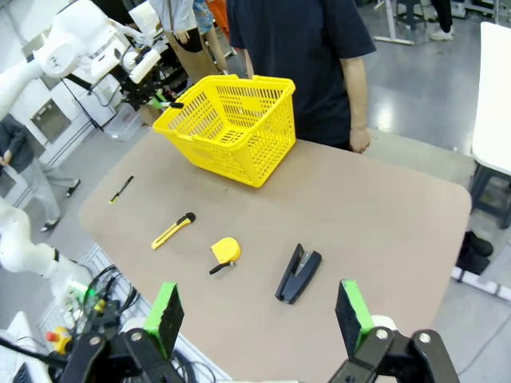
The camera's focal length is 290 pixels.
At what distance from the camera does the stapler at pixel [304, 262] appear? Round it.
The camera depth at the stapler at pixel [304, 262] is 57 cm.
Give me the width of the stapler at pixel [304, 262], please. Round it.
To grasp the stapler at pixel [304, 262], the gripper must open about 5 cm.
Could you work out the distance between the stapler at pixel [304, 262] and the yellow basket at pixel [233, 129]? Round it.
Between the stapler at pixel [304, 262] and the yellow basket at pixel [233, 129], the distance is 55 cm.
